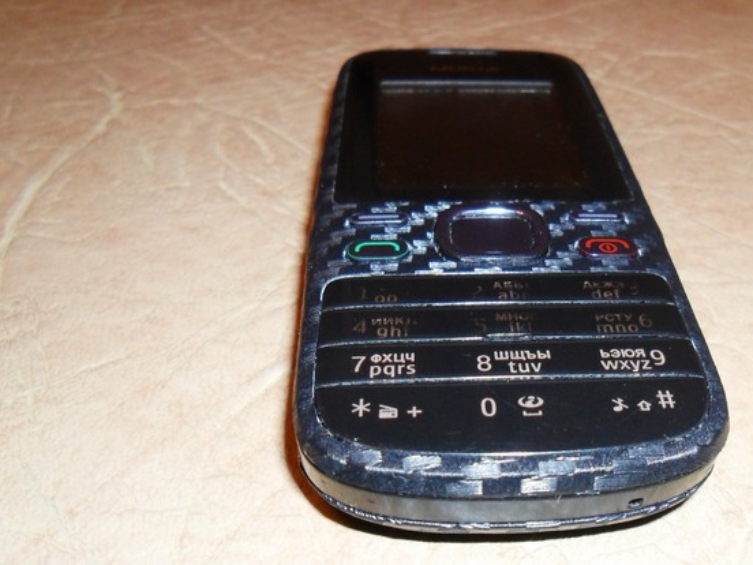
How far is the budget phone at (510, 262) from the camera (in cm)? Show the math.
Opposite edges: (510, 51), (510, 533)
Real size parallel to the image plane ~ 7.0 cm
Apparent size = 533 - 51 = 482 px
Focal length ~ 850 px
Distance = focal length * real size / apparent size = 850 * 7.0 / 482 = 12.3 cm
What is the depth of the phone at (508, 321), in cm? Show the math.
Opposite edges: (508, 50), (508, 532)
Real size parallel to the image plane ~ 7.0 cm
Apparent size = 532 - 50 = 482 px
Distance = focal length * real size / apparent size = 850 * 7.0 / 482 = 12.3 cm
